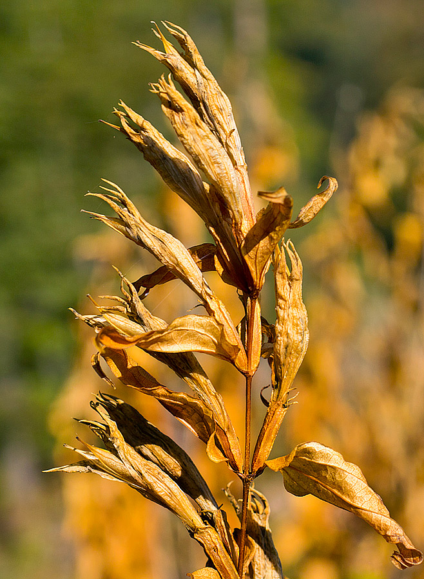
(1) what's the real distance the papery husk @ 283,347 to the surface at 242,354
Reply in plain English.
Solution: Straight line: 0.9 centimetres.
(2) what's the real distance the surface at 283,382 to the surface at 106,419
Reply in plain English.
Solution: Straight line: 3.7 centimetres.
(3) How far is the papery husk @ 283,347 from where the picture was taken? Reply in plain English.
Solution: 15.8 centimetres.
